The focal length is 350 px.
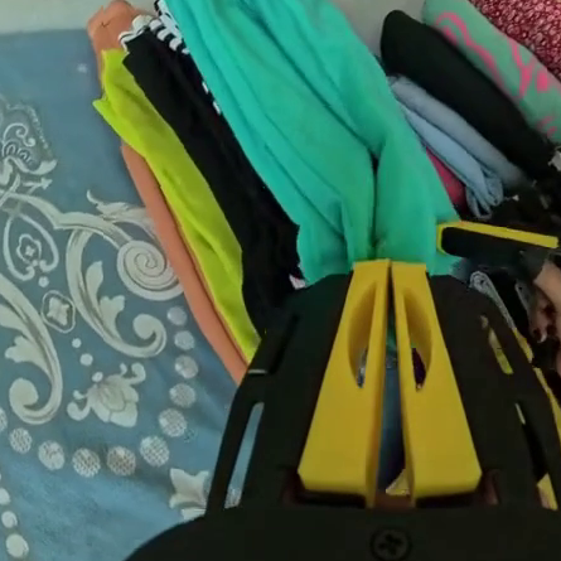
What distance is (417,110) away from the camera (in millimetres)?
771

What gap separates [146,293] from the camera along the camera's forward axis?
1.276 ft

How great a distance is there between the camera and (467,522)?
0.044 metres

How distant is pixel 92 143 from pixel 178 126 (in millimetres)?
173

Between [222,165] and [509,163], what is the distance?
0.708m

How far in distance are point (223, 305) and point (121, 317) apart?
12.0cm

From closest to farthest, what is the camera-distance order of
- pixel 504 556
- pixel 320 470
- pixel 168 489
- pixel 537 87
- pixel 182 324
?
pixel 504 556
pixel 320 470
pixel 168 489
pixel 182 324
pixel 537 87

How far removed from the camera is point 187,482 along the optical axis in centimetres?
31.2

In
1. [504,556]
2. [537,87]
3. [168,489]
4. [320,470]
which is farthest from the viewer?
[537,87]

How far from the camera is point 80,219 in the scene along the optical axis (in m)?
0.384

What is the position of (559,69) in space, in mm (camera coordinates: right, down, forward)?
(559, -467, 507)

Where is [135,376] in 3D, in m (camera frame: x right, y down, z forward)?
(-0.149, 0.092, 0.342)

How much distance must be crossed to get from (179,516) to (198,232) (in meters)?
0.268

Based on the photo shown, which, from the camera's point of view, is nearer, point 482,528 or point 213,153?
point 482,528

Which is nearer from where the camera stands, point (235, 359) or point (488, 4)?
point (235, 359)

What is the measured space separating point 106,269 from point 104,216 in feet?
0.222

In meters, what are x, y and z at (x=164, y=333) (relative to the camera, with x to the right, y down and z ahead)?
(-0.126, 0.055, 0.378)

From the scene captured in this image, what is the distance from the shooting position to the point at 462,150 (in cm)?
73.4

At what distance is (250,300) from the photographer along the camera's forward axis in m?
0.320

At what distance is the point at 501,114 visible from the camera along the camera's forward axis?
63.0 centimetres

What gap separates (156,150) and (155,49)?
120 mm

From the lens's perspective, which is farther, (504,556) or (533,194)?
(533,194)

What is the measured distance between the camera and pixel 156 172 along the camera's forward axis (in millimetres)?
356
